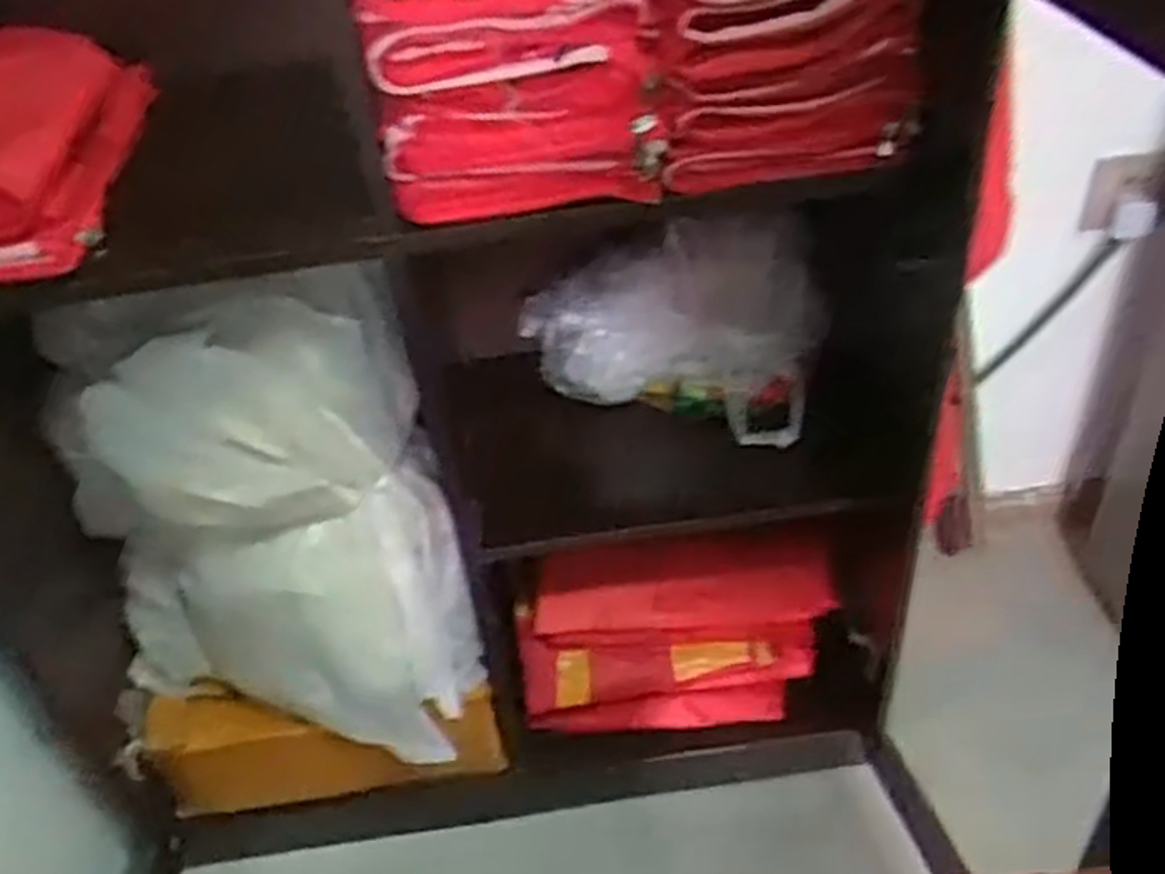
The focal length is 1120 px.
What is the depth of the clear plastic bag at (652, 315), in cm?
110.9
